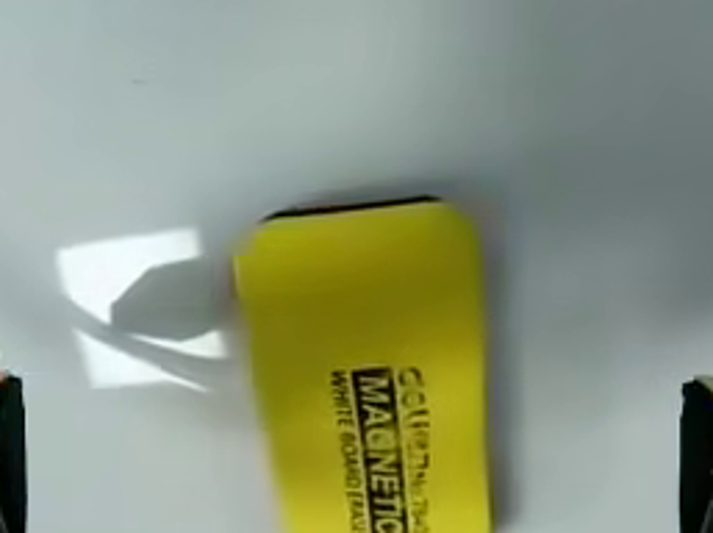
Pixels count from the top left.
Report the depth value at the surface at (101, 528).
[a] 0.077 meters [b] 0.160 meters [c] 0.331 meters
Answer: [b] 0.160 meters
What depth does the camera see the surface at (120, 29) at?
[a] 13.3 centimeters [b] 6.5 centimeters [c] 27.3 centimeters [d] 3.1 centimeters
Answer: [a] 13.3 centimeters
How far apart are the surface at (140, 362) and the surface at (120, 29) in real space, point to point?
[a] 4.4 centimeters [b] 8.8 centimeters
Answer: [b] 8.8 centimeters
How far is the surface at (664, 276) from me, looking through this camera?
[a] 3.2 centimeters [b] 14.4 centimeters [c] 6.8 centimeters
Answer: [b] 14.4 centimeters
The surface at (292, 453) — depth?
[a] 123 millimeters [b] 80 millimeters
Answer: [a] 123 millimeters
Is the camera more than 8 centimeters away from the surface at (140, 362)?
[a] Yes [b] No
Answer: [a] Yes
